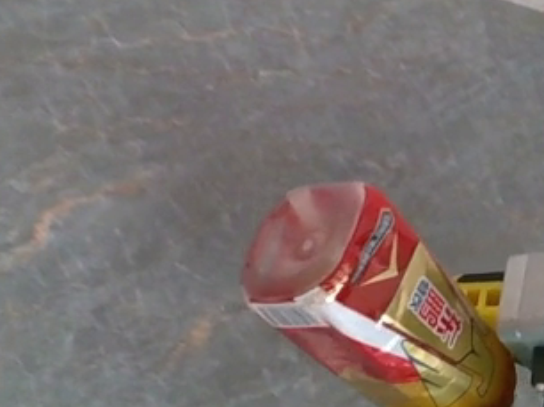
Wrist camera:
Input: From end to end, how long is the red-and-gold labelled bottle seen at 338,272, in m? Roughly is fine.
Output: 0.15 m
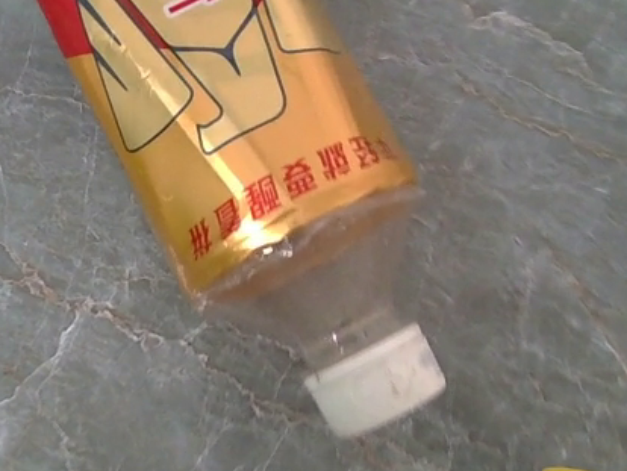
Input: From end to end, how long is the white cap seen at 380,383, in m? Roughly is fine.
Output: 0.03 m
